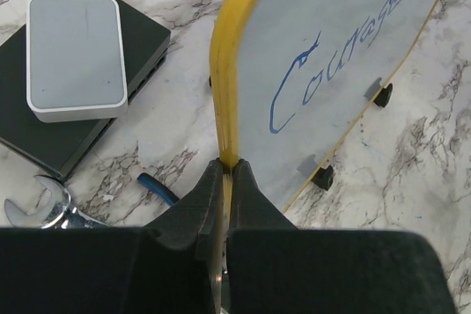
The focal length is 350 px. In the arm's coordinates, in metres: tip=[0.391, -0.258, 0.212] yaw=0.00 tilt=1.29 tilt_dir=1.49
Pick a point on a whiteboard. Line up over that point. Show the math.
Whiteboard: at (338, 19)
Where the gripper would land: (231, 169)
Gap right in the image ~ 0.040 m
Gap up in the image ~ 0.063 m
Image right, in the arm's axes = (cos(yaw), sin(yaw)) = (cos(0.00), sin(0.00)) = (1.000, 0.000)
Image up, in the arm's axes = (-sin(yaw), cos(yaw)) = (0.000, 1.000)
Move = gap right * image right + gap up * image up = 0.040 * (1.000, 0.000) + 0.063 * (0.000, 1.000) = (0.040, 0.063) m
New position = tip + move = (0.391, -0.258) + (0.040, 0.063) = (0.431, -0.195) m
Distance to move = sqrt(0.040**2 + 0.063**2) = 0.075 m
Lined up to begin with (within 0.02 m)? 0.075 >= 0.02, so no
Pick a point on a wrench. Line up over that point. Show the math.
Wrench: at (61, 213)
Where the gripper would land: (231, 169)
Gap right in the image ~ -0.103 m
Gap up in the image ~ 0.004 m
Image right, in the arm's axes = (cos(yaw), sin(yaw)) = (cos(0.00), sin(0.00)) = (1.000, 0.000)
Image up, in the arm's axes = (-sin(yaw), cos(yaw)) = (0.000, 1.000)
Move = gap right * image right + gap up * image up = -0.103 * (1.000, 0.000) + 0.004 * (0.000, 1.000) = (-0.103, 0.004) m
New position = tip + move = (0.391, -0.258) + (-0.103, 0.004) = (0.288, -0.254) m
Distance to move = sqrt((-0.103)**2 + 0.004**2) = 0.103 m
Lined up to begin with (within 0.02 m)? 0.103 >= 0.02, so no
